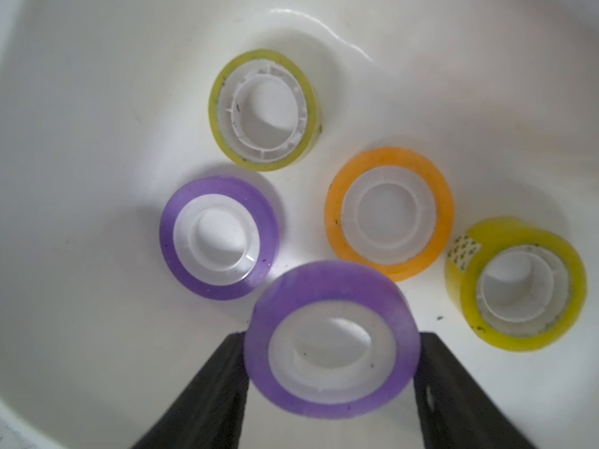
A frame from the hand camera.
**Question:** I'm wondering whether the purple tape roll at pixel [320, 303] is less wide than 4 inches. (Y/N)
**Answer:** Y.

